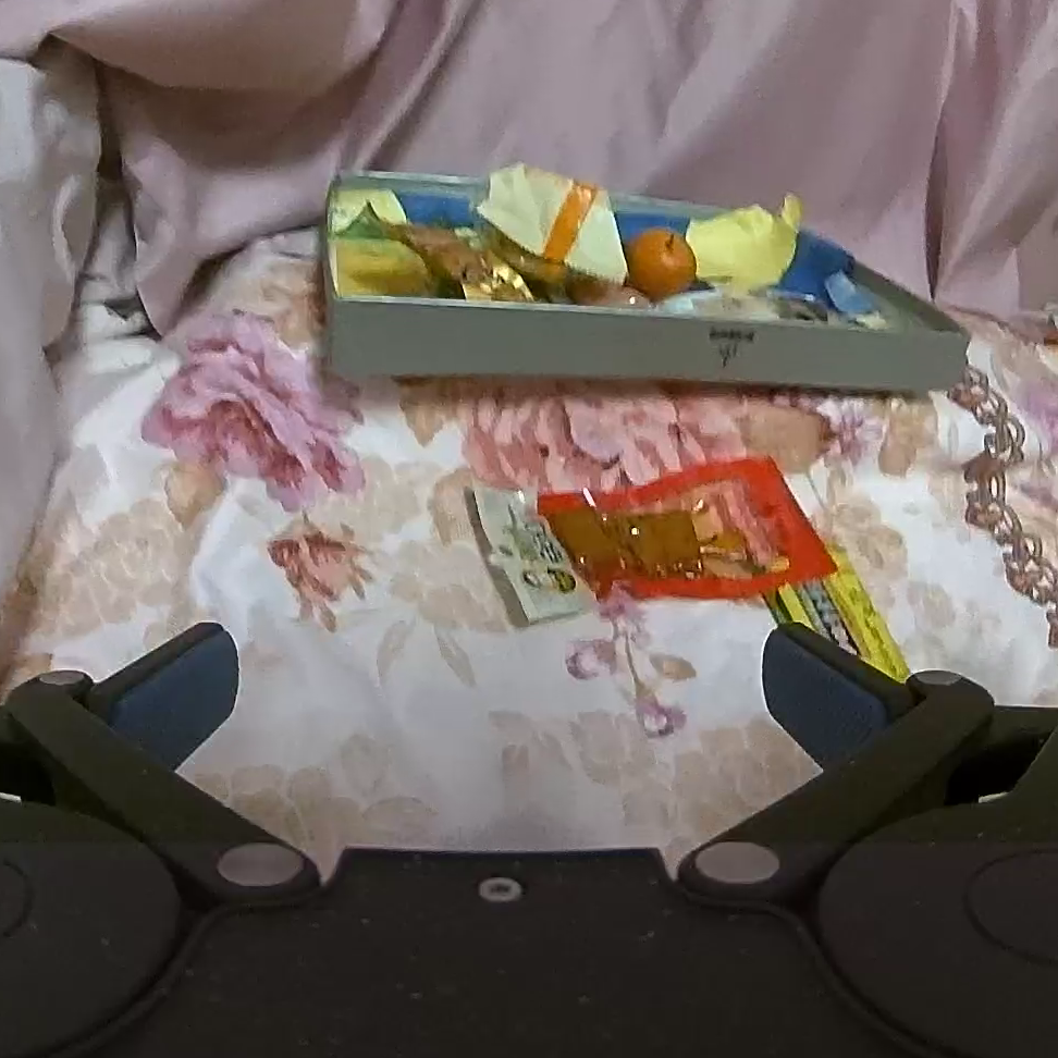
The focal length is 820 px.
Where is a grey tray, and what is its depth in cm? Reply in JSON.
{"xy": [634, 344], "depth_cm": 35.4}
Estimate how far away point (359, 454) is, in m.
0.38
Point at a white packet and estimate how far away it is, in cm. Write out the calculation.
Pixel: (530, 556)
Endpoints: (488, 566), (554, 537)
Span in the image = sqrt((554 - 488)**2 + (566 - 537)**2) = 72 px
Actual span ~ 3.3 cm
Depth = focal length * actual span / span in the image = 820 * 3.3 / 72 = 37.6 cm
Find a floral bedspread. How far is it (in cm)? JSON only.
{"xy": [710, 752], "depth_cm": 28.6}
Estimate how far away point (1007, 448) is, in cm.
42.3
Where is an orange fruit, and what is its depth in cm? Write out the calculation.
Pixel: (661, 262)
Endpoints: (628, 266), (696, 263)
Span in the image = sqrt((696 - 628)**2 + (266 - 263)**2) = 68 px
Actual span ~ 3.4 cm
Depth = focal length * actual span / span in the image = 820 * 3.4 / 68 = 41.0 cm
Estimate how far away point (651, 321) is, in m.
0.35
